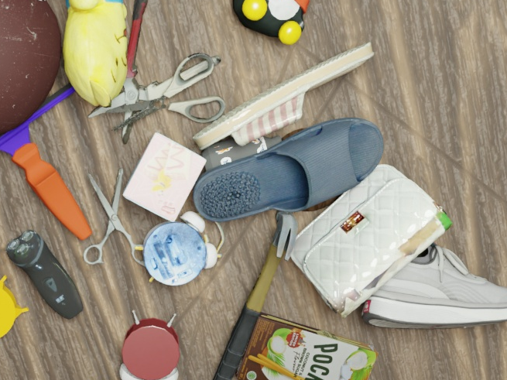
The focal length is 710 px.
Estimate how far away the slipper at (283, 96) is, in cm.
93.7
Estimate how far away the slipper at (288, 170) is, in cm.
93.4
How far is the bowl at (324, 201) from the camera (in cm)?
99.4
